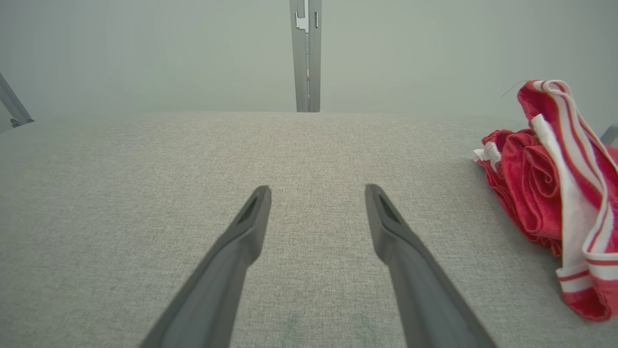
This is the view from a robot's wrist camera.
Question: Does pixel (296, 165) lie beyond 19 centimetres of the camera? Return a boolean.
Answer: true

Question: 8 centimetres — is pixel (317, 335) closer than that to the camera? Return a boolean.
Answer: false

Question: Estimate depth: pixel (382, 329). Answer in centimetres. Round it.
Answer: around 16 centimetres

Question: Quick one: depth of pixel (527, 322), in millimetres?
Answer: around 155 millimetres

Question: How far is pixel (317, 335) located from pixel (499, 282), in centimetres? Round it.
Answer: around 14 centimetres

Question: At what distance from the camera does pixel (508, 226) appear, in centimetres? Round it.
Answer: around 22 centimetres

